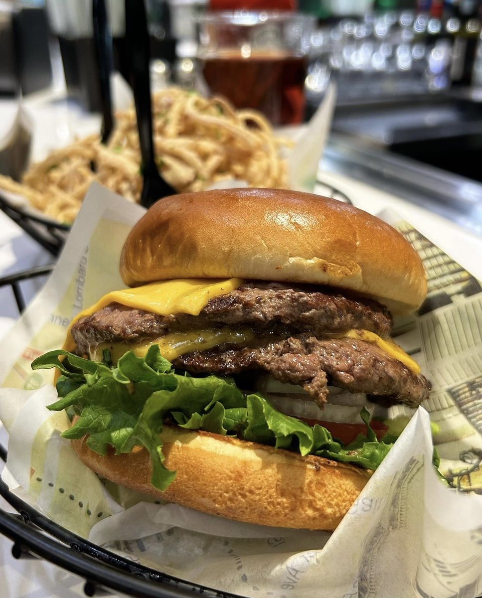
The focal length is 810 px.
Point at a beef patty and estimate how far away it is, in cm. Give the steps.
Position in the image: (275, 339)
Edge pixels: (77, 322), (425, 379)
Apparent size = √((425 − 77)² + (379 − 322)²) = 353 px
True size ≈ 11.7 cm
Depth = focal length × true size ÷ apparent size = 810 × 11.7 ÷ 353 = 26.8 cm
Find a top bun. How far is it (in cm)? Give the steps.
Position in the image: (273, 243)
Edge pixels: (132, 229), (421, 262)
Apparent size = √((421 − 132)² + (262 − 229)²) = 291 px
True size ≈ 10.0 cm
Depth = focal length × true size ÷ apparent size = 810 × 10.0 ÷ 291 = 27.8 cm
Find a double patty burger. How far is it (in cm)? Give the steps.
Position in the image: (246, 356)
Edge pixels: (87, 464), (407, 242)
Apparent size = √((407 − 87)² + (464 − 242)²) = 389 px
True size ≈ 12.8 cm
Depth = focal length × true size ÷ apparent size = 810 × 12.8 ÷ 389 = 26.7 cm
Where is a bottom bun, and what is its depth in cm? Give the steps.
Position in the image: (240, 479)
Edge pixels: (77, 452), (357, 496)
Apparent size = √((357 − 77)² + (496 − 452)²) = 283 px
True size ≈ 8.9 cm
Depth = focal length × true size ÷ apparent size = 810 × 8.9 ÷ 283 = 25.5 cm
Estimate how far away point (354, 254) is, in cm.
27.4
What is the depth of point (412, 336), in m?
0.321
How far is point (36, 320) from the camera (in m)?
0.345
